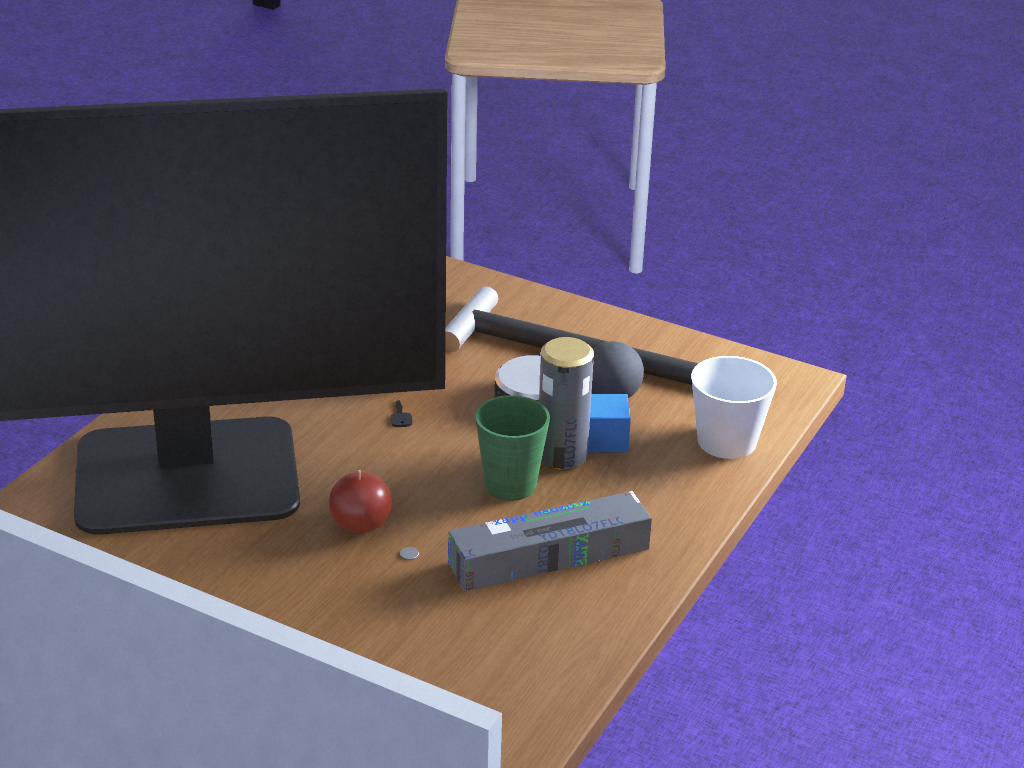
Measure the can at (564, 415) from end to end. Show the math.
True span ≈ 14.0 cm
Edge pixels: (562, 469), (567, 337)
Span in the image = √((567 - 562)² + (469 - 337)²) = 132 px
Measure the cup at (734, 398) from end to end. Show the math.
True span ≈ 10.9 cm
Edge pixels: (734, 356), (734, 458)
Span in the image = 458 - 356 = 102 px
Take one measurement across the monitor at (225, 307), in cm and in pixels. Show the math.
True span ≈ 42.0 cm
Edge pixels: (216, 99), (235, 522)
Span in the image = √((235 - 216)² + (522 - 99)²) = 423 px
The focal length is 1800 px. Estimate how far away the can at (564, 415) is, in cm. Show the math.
Depth = focal length × true span / span in the image = 1800 × 14.0 / 132 = 190.9 cm
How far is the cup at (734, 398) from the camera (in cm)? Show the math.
Depth = focal length × true span / span in the image = 1800 × 10.9 / 102 = 192.4 cm
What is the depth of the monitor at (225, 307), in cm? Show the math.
Depth = focal length × true span / span in the image = 1800 × 42.0 / 423 = 178.7 cm
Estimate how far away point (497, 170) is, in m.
4.182
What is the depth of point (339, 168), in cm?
166.0
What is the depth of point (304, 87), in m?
4.535
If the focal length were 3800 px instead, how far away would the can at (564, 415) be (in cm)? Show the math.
Depth = focal length × true span / span in the image = 3800 × 14.0 / 132 = 403.0 cm
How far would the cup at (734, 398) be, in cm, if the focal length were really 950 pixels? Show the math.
Depth = focal length × true span / span in the image = 950 × 10.9 / 102 = 101.5 cm
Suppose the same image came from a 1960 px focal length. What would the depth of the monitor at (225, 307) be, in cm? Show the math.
Depth = focal length × true span / span in the image = 1960 × 42.0 / 423 = 194.6 cm
